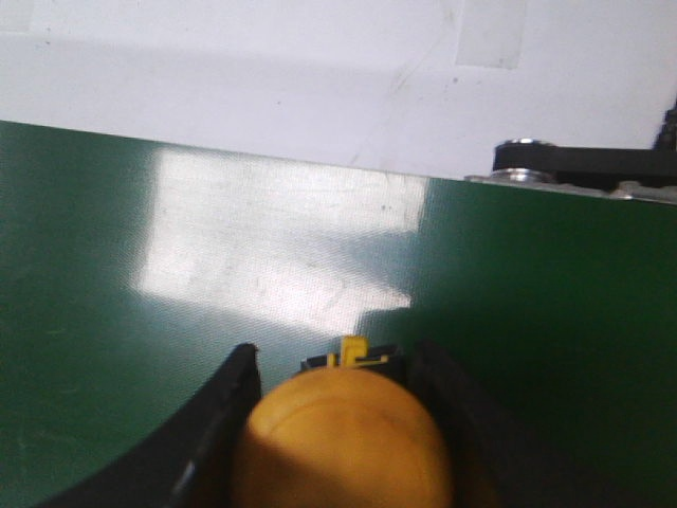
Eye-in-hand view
Tell me how far into the scene the point at column 35, row 326 sits, measured from the camera. A rough figure will do. Tell me briefly.
Roughly 8 inches from the viewpoint.
is the yellow button at column 344, row 438 nearer to camera compared to the point at column 599, row 197
(yes/no)
yes
What's the z-distance of the point at column 133, row 333 from the camera? A rough figure will do. Tell me briefly.
Somewhere near 8 inches.
The point at column 449, row 473 and the point at column 294, row 252: which of them is farther from the lens? Answer in a sentence.
The point at column 294, row 252 is the more distant one.
Say whether the point at column 652, row 276 is located less than 10 inches from the camera that shot this. (yes/no)
yes
